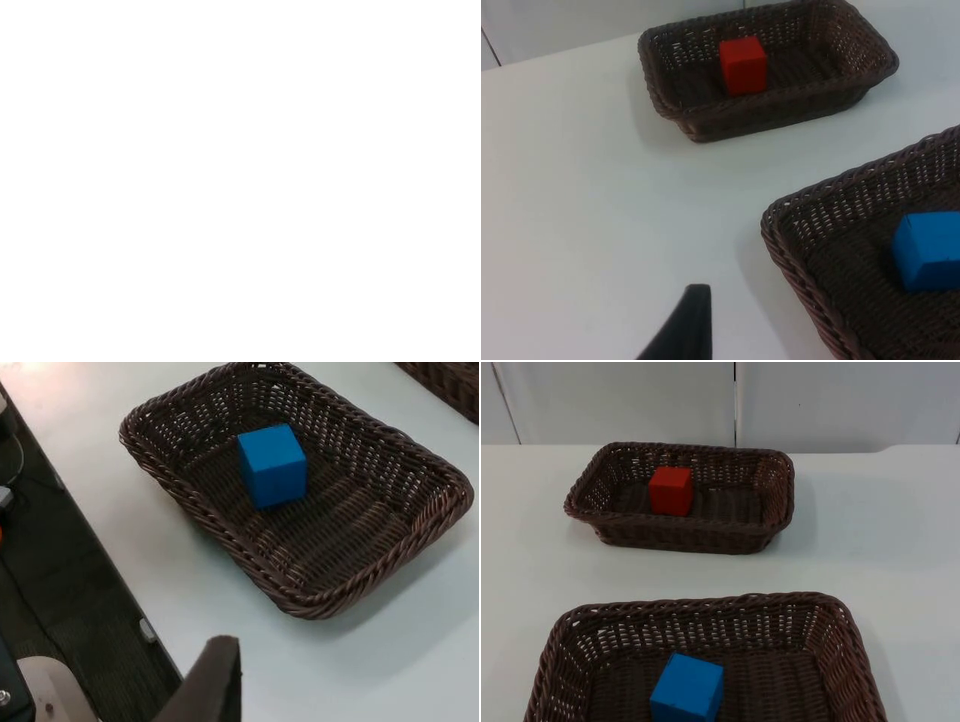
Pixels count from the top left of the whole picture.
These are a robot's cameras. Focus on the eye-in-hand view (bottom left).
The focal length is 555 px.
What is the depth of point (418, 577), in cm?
46.6
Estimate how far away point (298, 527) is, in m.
0.50
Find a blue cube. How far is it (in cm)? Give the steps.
Position in the image: (273, 463)
Edges: (264, 428), (283, 502)
Size in the image = sqrt((283 - 264)^2 + (502 - 428)^2) = 76 px
Actual size: about 7.0 cm
Distance from the camera = focal length * actual size / size in the image = 555 * 7.0 / 76 = 51.1 cm
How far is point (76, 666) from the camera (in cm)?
130.7
